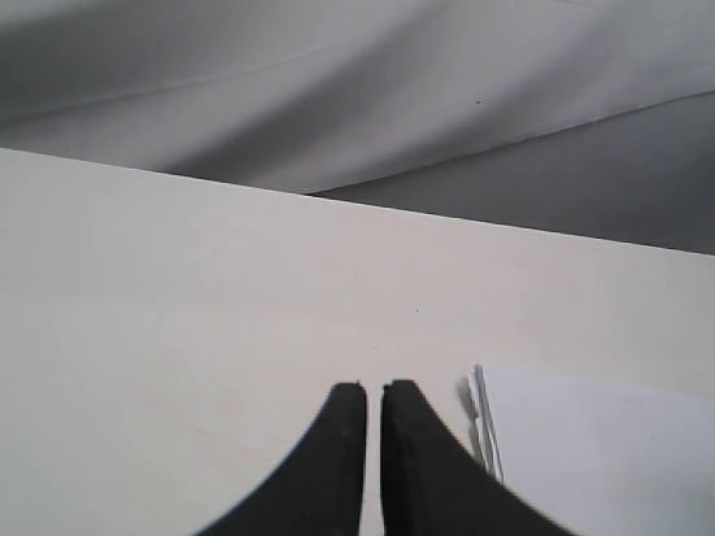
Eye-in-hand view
Q1. How far must the end effector travel sideways and vertically to aim directly at the paper at (x=672, y=480)?
A: left: 7 inches, then up: 7 inches B: left: 7 inches, then down: 7 inches C: right: 7 inches, then down: 7 inches D: right: 7 inches, then up: 7 inches
A1. C: right: 7 inches, then down: 7 inches

Q2. distance camera the paper at (x=672, y=480)
A: 8 inches B: 6 inches C: 11 inches D: 16 inches
A2. D: 16 inches

